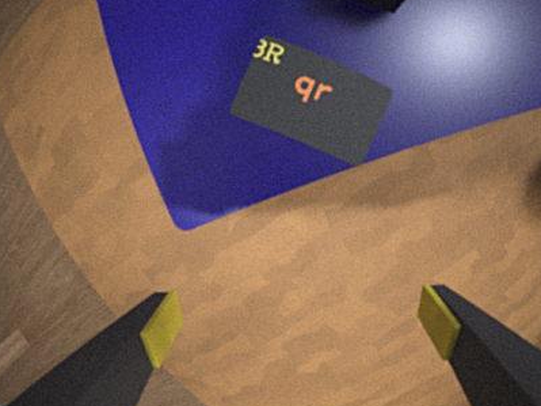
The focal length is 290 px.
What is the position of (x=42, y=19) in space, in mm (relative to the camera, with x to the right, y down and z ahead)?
(-193, -158, 156)

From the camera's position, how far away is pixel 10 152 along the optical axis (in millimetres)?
1100

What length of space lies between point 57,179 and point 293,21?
0.202 m

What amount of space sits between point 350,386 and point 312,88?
0.233 meters

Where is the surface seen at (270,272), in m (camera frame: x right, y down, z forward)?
(0.000, 0.046, 0.187)

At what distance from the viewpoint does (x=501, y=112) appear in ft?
0.502

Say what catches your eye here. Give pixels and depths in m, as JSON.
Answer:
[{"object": "card", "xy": [312, 99], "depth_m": 0.162}]

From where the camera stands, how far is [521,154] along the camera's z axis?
157mm

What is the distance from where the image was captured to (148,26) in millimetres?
158

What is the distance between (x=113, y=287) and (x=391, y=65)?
0.828ft

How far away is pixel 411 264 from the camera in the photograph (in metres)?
0.180

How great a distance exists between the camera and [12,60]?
164 millimetres

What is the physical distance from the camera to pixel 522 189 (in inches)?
6.40

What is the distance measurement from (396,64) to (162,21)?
15.2 centimetres

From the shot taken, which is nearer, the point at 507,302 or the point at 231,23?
the point at 231,23

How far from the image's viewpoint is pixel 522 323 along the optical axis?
0.611 feet
